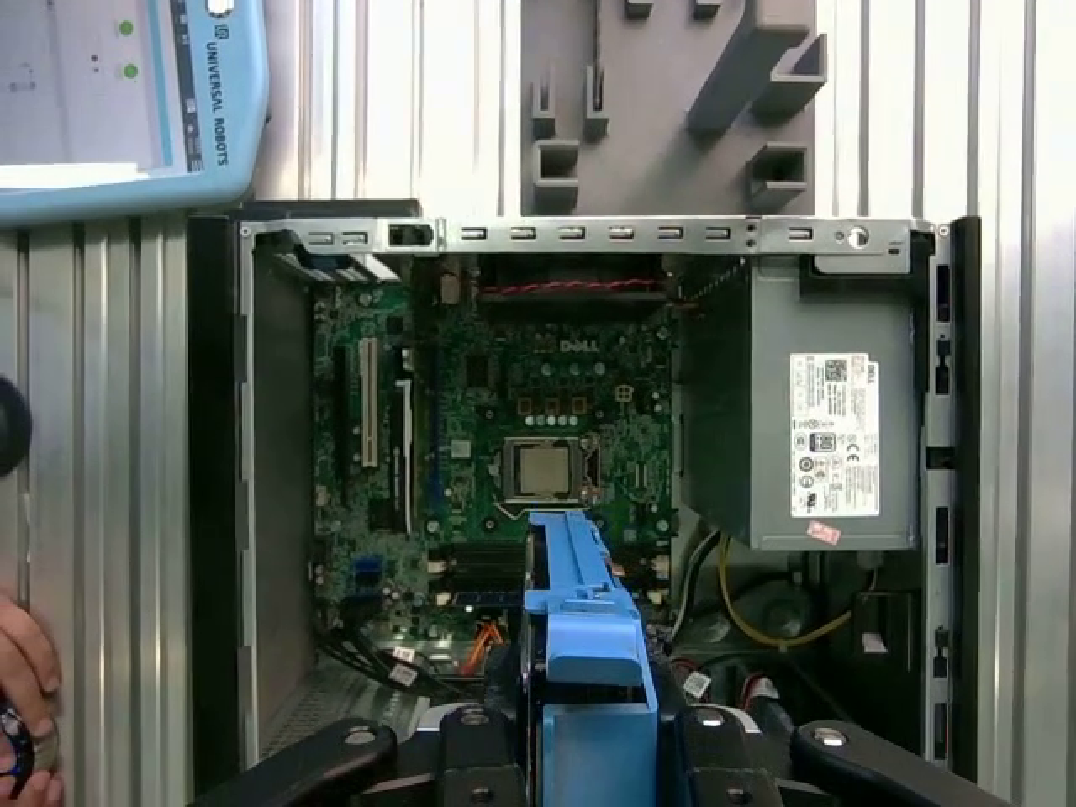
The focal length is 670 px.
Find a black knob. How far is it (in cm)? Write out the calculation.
Pixel: (17, 424)
Edge pixels: (15, 387), (15, 466)
Apparent size = 466 − 387 = 79 px
Physical size ≈ 5.6 cm
Distance = focal length × physical size / apparent size = 670 × 5.6 / 79 = 47.5 cm
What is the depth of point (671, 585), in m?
0.454
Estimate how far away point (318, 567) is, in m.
0.441
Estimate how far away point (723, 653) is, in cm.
45.4
